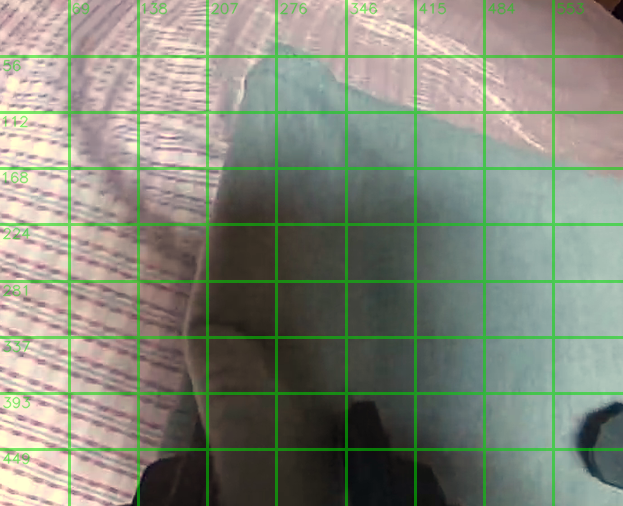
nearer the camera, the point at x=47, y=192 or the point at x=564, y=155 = the point at x=47, y=192
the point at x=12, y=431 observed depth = 0.161 meters
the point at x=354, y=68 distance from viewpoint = 0.338 meters
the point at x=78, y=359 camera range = 0.178 meters
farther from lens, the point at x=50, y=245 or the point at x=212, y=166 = the point at x=212, y=166
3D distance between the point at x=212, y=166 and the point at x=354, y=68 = 0.151 meters
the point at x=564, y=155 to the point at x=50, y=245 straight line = 0.386 meters
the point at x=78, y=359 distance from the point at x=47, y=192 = 0.063 meters
